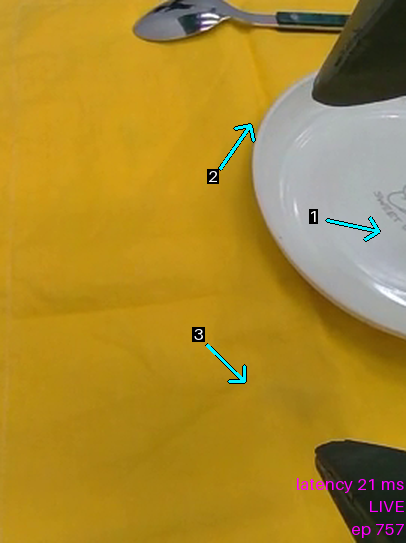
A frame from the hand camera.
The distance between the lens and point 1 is 0.31 m.
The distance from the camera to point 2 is 0.35 m.
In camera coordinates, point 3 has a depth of 0.26 m.
